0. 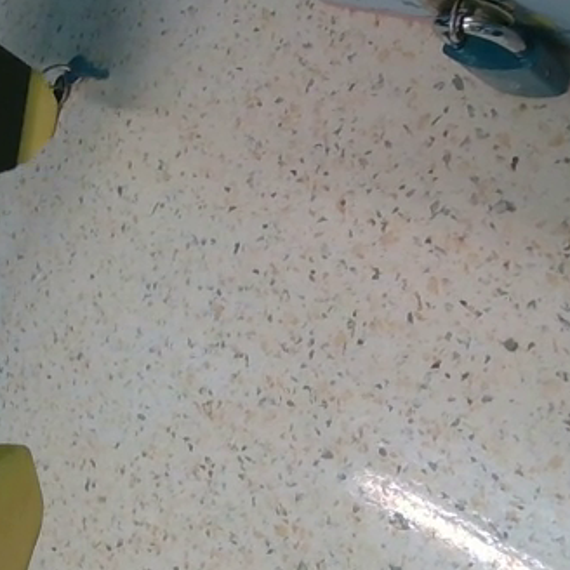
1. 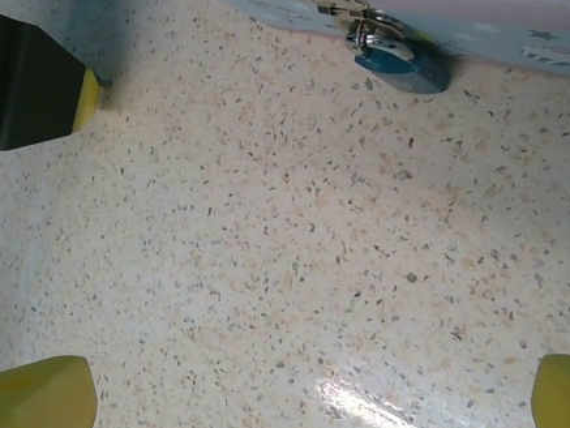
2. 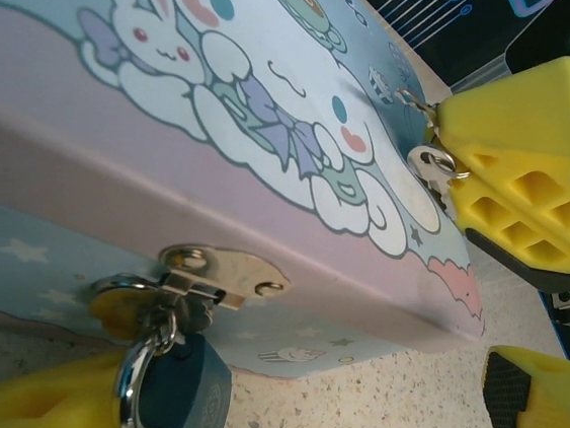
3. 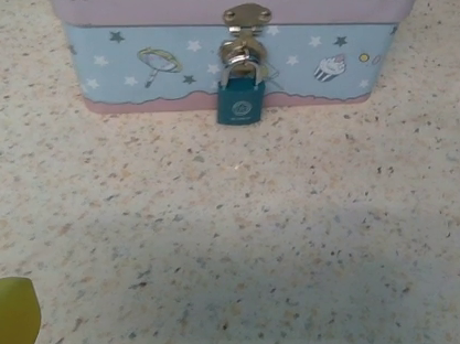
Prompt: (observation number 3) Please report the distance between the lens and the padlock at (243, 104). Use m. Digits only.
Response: 0.226

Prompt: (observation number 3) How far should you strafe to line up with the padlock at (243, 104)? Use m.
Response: 0.003 left

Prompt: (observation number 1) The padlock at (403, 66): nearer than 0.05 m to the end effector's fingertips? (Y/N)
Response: N

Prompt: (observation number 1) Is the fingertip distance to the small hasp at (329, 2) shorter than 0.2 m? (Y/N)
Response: Y

